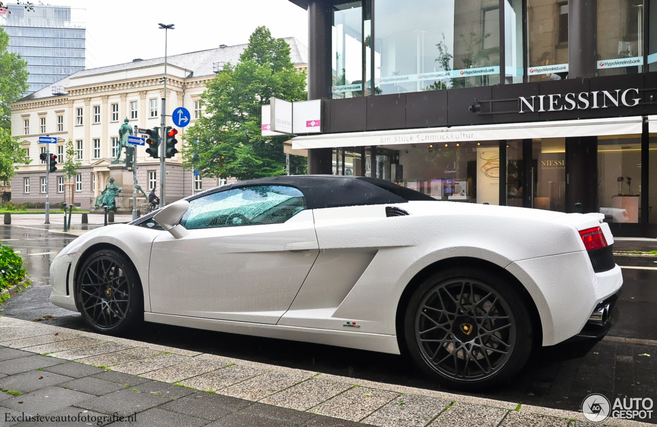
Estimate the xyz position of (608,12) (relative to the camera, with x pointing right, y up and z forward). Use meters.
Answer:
(7.85, 5.64, 15.84)

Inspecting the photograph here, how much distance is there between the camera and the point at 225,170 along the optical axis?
3766 cm

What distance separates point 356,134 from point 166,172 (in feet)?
135

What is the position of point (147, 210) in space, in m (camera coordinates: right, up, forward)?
(-9.66, 0.14, 30.16)

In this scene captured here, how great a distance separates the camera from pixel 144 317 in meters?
4.27

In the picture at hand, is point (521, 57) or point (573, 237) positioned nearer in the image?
point (573, 237)

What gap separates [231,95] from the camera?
126 feet

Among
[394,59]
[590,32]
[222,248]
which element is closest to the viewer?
[222,248]

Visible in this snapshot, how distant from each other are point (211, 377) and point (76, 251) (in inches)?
87.2

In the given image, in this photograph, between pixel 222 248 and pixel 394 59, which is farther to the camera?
pixel 394 59

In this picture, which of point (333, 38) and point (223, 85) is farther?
point (223, 85)

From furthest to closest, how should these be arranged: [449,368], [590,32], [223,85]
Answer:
[223,85], [590,32], [449,368]

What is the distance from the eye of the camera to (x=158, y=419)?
97.4 inches

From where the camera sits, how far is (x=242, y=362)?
3.40 metres

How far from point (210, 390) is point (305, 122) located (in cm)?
1693

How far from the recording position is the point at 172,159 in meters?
55.4

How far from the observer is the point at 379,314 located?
3.31 meters

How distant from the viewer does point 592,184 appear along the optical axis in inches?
622

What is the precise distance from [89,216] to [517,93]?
30.8 m

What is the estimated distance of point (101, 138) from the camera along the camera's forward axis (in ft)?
196

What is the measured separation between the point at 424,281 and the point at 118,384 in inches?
68.4

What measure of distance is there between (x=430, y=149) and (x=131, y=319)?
579 inches

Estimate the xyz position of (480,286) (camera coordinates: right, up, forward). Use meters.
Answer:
(0.82, -0.40, 3.06)
